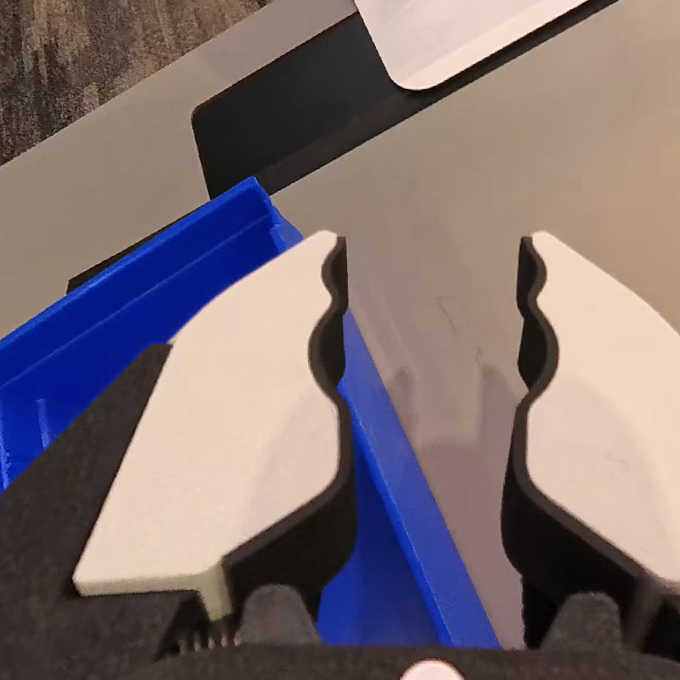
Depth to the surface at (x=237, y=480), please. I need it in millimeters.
Approx. 77 mm
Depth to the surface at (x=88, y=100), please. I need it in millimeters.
Approx. 1830 mm
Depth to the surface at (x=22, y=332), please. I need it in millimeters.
Approx. 362 mm
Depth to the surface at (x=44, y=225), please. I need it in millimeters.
Approx. 547 mm
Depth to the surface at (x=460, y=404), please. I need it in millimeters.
Approx. 342 mm
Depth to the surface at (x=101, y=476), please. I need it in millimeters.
Approx. 80 mm
